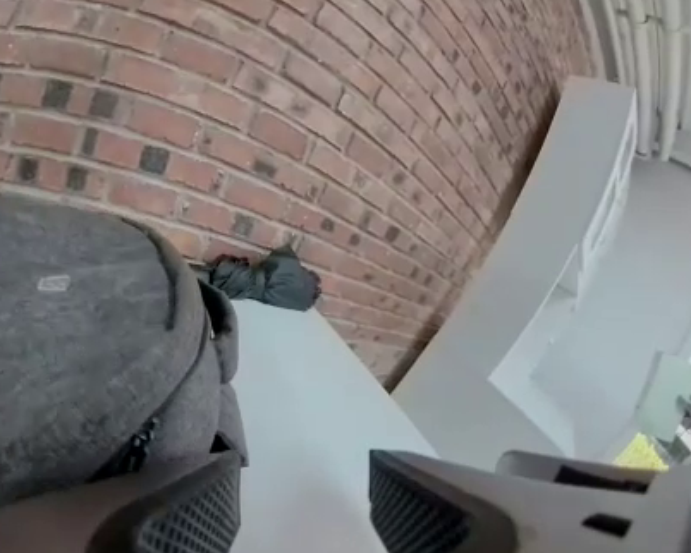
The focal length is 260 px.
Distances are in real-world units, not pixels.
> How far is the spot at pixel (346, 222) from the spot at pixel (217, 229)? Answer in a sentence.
The 3D distance between the spot at pixel (346, 222) and the spot at pixel (217, 229) comes to 10.9in.
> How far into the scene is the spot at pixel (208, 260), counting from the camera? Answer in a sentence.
The spot at pixel (208, 260) is at a depth of 17.4in.
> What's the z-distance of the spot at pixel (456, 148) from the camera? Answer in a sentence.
The spot at pixel (456, 148) sits 26.6in from the camera.
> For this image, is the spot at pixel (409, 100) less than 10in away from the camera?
No
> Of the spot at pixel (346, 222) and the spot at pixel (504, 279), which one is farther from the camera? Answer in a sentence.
From the camera's viewpoint, the farther of the spot at pixel (504, 279) and the spot at pixel (346, 222) is the spot at pixel (504, 279).
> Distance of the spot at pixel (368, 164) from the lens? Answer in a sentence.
From the viewpoint of this photo, the spot at pixel (368, 164) is 21.7in away.
